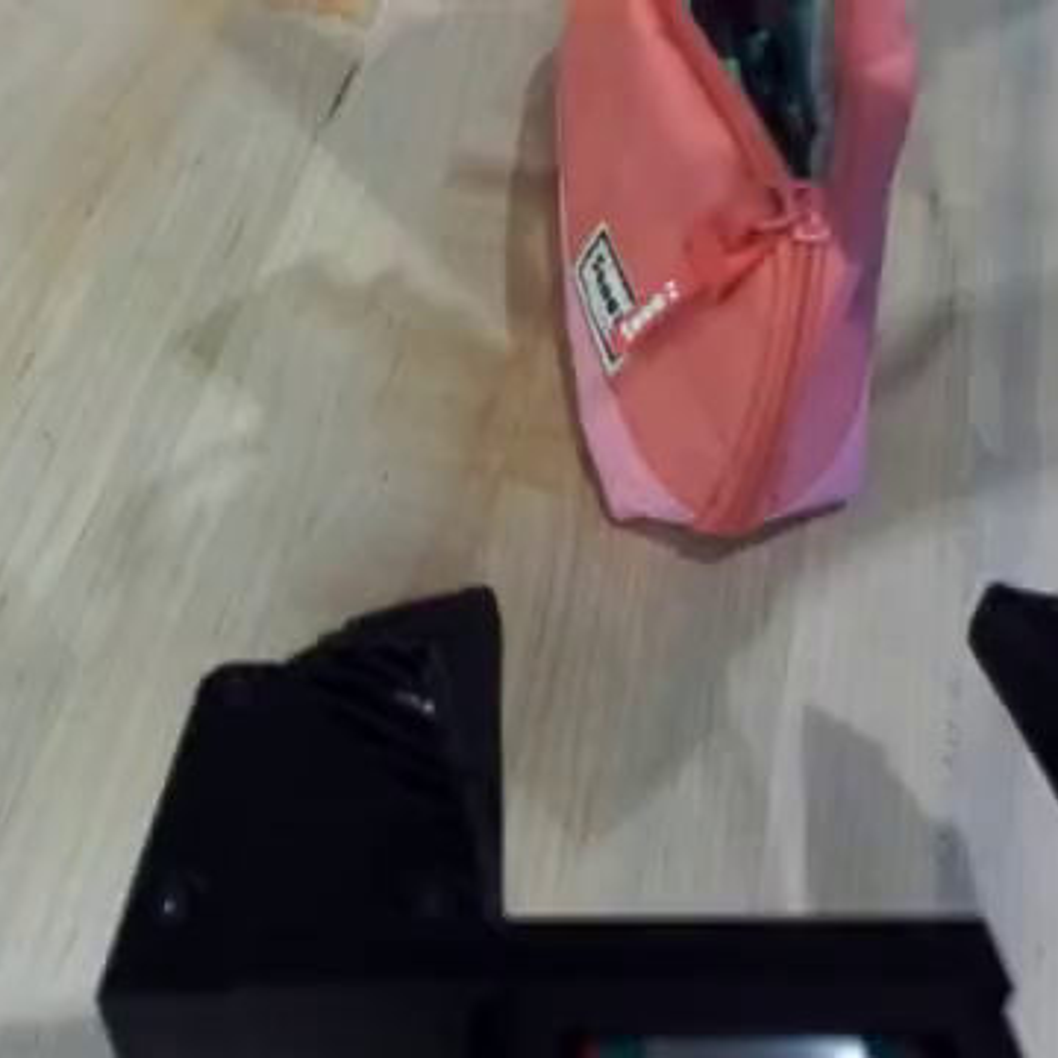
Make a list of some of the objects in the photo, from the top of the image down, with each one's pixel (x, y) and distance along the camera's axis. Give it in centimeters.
1. pink pencil case: [727, 166], 26.2 cm
2. black plastic object: [318, 874], 7.7 cm

